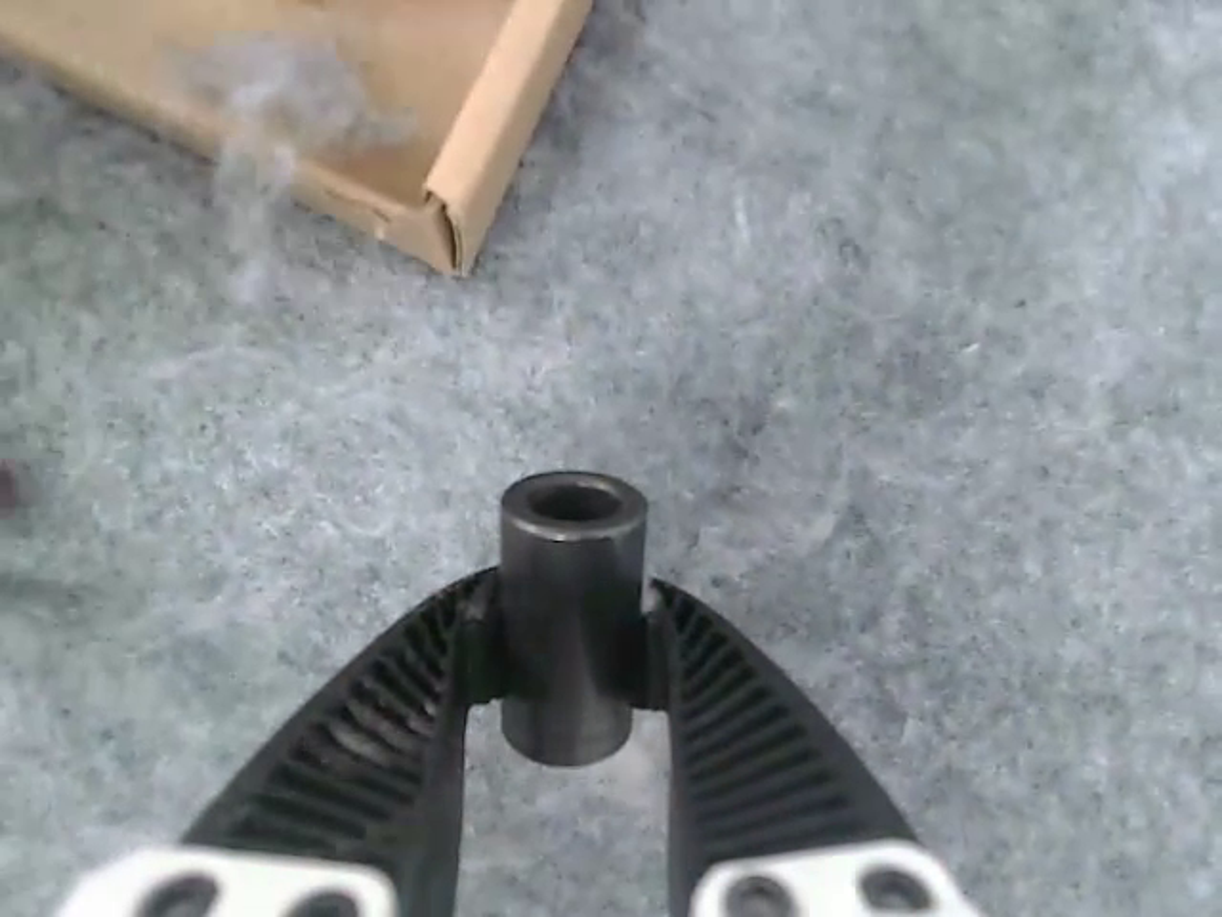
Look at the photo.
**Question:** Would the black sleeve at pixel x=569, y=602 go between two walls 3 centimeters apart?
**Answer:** Yes.

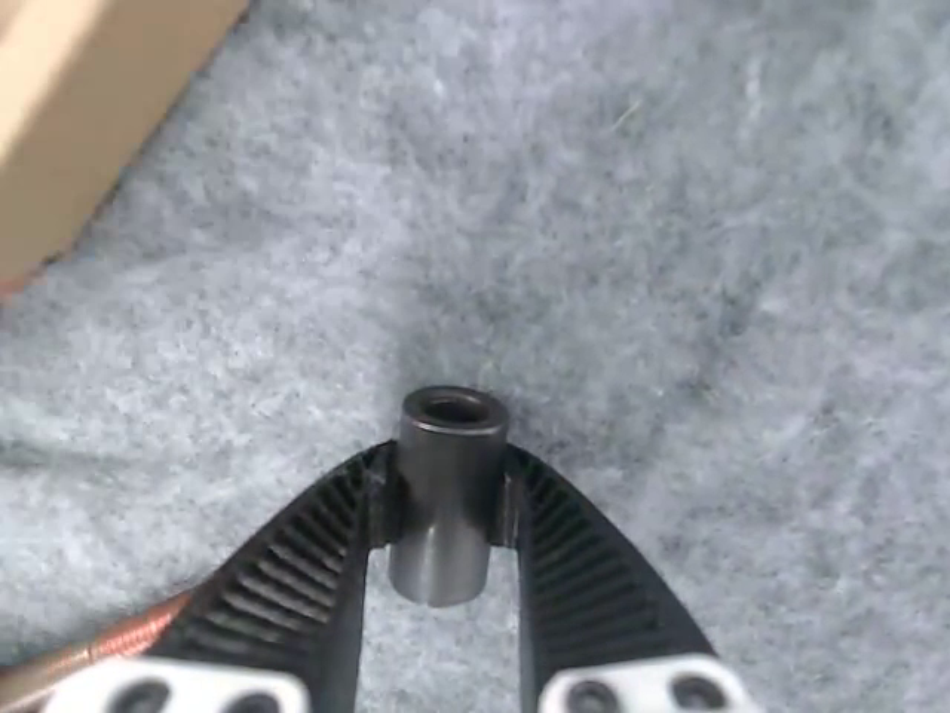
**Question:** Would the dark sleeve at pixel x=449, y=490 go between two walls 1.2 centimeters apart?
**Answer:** No.

